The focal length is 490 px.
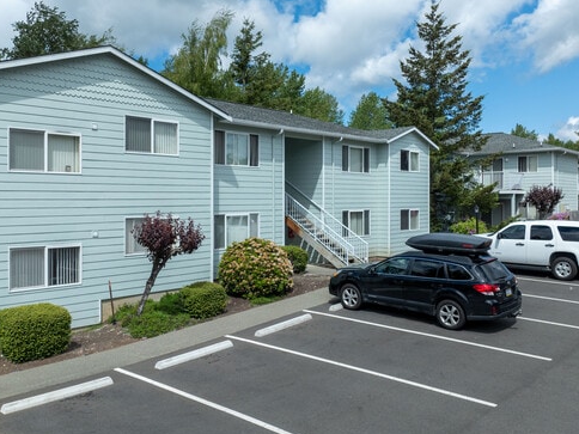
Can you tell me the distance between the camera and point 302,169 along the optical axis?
2285cm

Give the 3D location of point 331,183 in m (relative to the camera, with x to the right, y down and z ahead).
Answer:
(1.92, -1.52, 22.35)

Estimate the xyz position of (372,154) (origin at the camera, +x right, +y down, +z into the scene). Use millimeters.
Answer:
(4171, -3129, 24831)

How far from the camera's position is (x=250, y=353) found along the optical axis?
32.8 feet

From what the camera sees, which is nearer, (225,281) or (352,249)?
(225,281)

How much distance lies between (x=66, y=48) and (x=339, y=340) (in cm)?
4181

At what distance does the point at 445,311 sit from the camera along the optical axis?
37.9 feet

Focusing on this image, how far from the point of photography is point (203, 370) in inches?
357

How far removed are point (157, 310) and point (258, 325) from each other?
3228 millimetres

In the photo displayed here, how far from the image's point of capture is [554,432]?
652 cm

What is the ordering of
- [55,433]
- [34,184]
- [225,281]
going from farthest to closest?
[225,281] → [34,184] → [55,433]

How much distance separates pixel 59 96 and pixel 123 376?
8333 mm

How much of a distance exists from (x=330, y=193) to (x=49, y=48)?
3319 cm

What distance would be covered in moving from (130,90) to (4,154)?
13.7 feet

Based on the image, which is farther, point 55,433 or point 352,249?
point 352,249

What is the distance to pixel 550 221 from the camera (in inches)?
714

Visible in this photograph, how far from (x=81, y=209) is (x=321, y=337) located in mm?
7647

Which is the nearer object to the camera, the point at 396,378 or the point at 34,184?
the point at 396,378

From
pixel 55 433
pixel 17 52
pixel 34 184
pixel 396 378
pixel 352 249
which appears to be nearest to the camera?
pixel 55 433

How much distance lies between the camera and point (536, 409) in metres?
7.23

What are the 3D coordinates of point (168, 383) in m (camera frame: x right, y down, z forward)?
(-2.08, 2.85, 8.44)

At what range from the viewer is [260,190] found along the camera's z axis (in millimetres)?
19158

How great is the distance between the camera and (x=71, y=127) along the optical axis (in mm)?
13565
